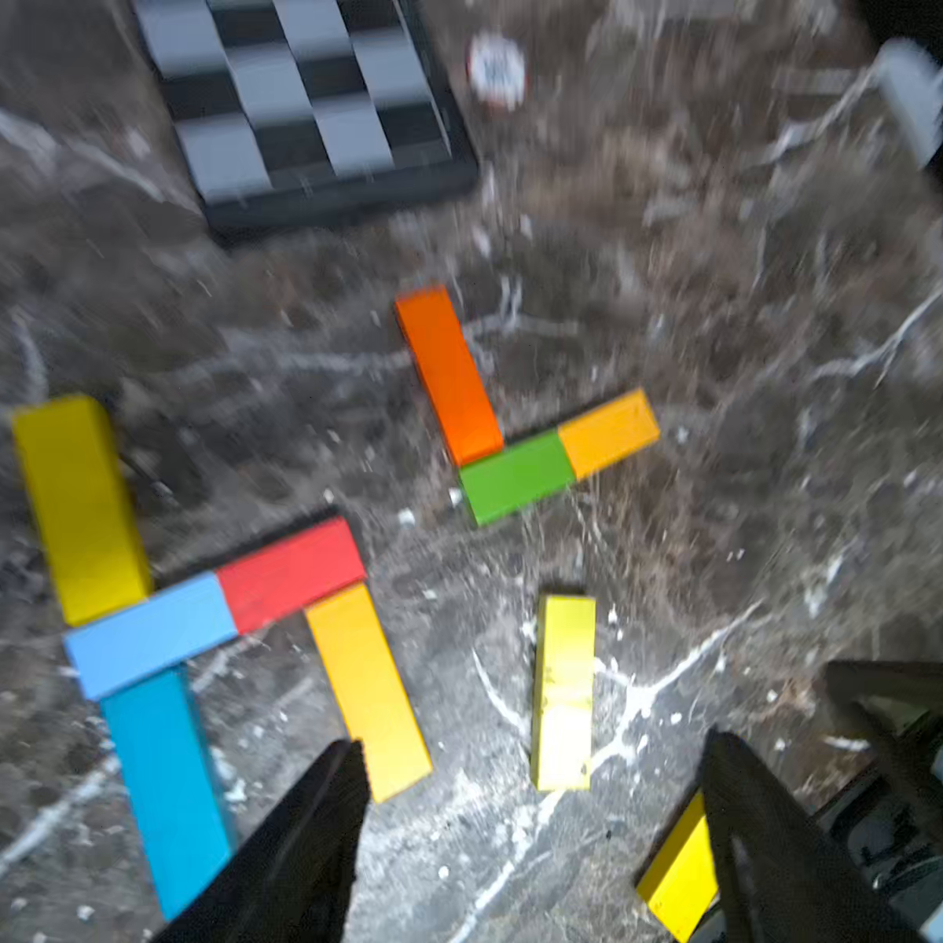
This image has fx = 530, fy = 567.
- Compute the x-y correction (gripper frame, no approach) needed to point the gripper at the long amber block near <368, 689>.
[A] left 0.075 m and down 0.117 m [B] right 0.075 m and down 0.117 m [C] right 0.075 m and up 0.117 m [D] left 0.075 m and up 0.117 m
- [A]
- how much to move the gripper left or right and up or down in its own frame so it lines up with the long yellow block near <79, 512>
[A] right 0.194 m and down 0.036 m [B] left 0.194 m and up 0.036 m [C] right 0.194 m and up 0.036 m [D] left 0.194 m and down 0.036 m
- [D]
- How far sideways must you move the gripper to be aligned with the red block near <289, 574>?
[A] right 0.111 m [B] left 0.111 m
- [B]
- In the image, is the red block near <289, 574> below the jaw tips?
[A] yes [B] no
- [B]
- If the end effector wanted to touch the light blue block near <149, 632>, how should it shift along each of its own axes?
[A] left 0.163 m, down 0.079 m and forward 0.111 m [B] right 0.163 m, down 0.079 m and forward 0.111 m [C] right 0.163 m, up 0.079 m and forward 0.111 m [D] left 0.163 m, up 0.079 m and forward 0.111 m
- [A]
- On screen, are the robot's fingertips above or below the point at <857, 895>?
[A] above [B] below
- [A]
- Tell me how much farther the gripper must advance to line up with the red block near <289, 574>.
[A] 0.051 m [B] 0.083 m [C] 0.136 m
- [C]
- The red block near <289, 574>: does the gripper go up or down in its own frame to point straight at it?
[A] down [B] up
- [A]
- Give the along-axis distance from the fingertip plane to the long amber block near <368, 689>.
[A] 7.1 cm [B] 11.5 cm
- [B]
